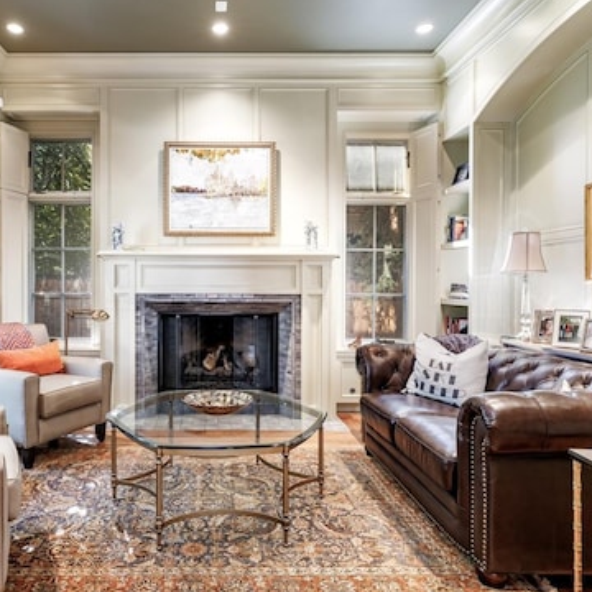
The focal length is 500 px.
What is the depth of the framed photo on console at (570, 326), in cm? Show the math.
Edges: (571, 309), (571, 347)
True size ≈ 24.7 cm
Apparent size = 347 - 309 = 38 px
Distance from the camera = focal length * true size / apparent size = 500 * 24.7 / 38 = 325.0 cm
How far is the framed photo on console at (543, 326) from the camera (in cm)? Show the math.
Edges: (544, 309), (541, 342)
True size ≈ 23.2 cm
Apparent size = sqrt((544 - 541)^2 + (342 - 309)^2) = 33 px
Distance from the camera = focal length * true size / apparent size = 500 * 23.2 / 33 = 351.5 cm
